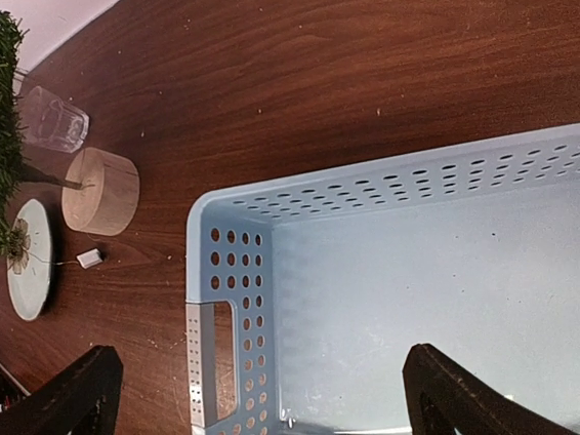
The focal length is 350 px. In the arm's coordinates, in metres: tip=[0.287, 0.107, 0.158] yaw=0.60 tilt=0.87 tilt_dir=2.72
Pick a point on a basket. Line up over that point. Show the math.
Basket: at (346, 266)
Spot straight below the gripper: (377, 320)
Error right in the picture ~ -0.020 m
Error up in the picture ~ 0.039 m
Picture right, in the arm's axes = (cos(yaw), sin(yaw)) = (cos(0.60), sin(0.60)) = (0.825, 0.565)
Picture up, in the arm's axes = (-sin(yaw), cos(yaw)) = (-0.565, 0.825)
Move = error right * picture right + error up * picture up = -0.020 * (0.825, 0.565) + 0.039 * (-0.565, 0.825) = (-0.039, 0.021) m
Target = tip + move = (0.287, 0.107) + (-0.039, 0.021) = (0.248, 0.128) m
Length of the move = sqrt((-0.039)**2 + 0.021**2) = 0.044 m
Lined up already (within 0.02 m)? 0.044 >= 0.02, so no
